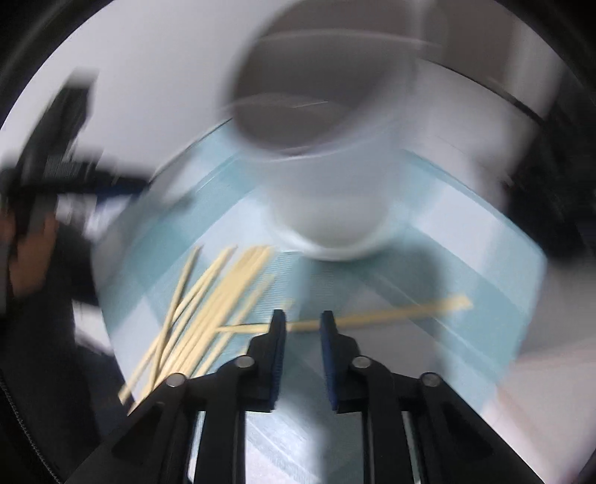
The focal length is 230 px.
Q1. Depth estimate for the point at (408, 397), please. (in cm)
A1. 6.1 centimetres.

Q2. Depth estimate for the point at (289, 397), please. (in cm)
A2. 14.5 centimetres.

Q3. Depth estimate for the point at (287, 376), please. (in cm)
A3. 15.3 centimetres.

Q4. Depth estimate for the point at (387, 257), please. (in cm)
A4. 18.5 centimetres.

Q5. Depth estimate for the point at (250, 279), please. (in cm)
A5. 19.1 centimetres.

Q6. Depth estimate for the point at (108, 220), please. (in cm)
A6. 26.0 centimetres.

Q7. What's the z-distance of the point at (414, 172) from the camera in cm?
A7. 22.3 centimetres.

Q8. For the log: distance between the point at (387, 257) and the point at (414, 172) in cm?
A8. 11.5 centimetres.

